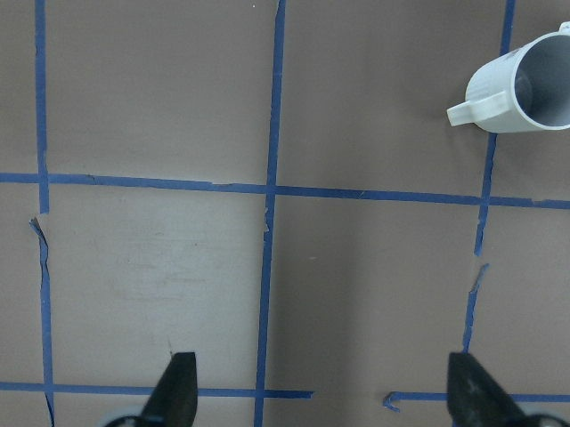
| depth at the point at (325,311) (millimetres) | 473 |
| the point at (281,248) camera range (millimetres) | 460 |
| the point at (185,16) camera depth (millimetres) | 419 |
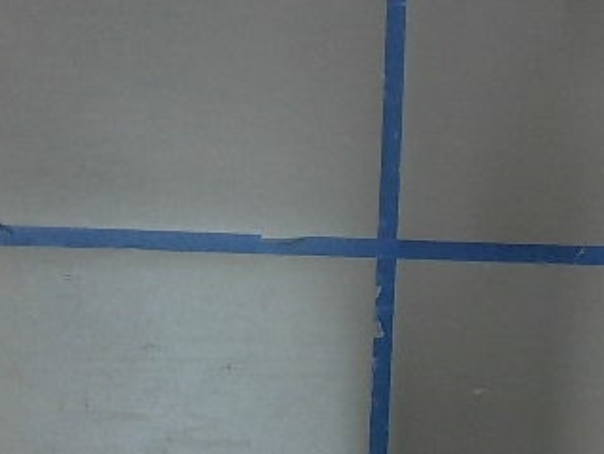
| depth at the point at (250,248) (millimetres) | 457 |
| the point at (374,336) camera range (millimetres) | 455 |
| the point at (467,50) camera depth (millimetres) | 441 |
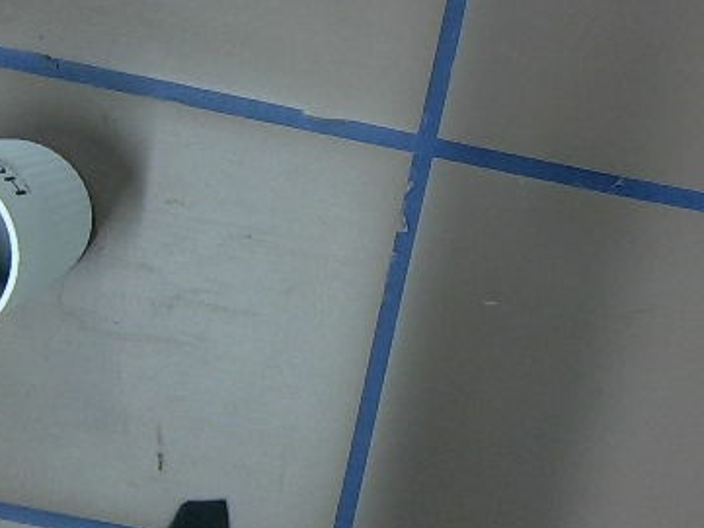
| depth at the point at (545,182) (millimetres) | 454 |
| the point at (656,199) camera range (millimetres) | 451 |
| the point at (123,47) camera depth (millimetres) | 457 |
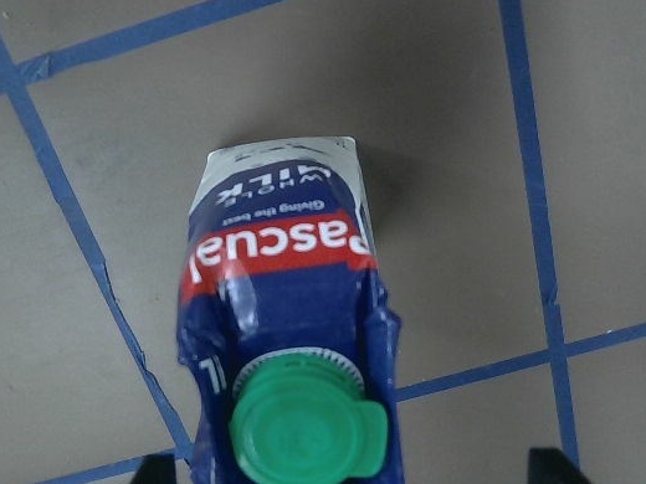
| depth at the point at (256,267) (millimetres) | 134 |
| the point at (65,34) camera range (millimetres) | 266 |
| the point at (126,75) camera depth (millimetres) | 274 |
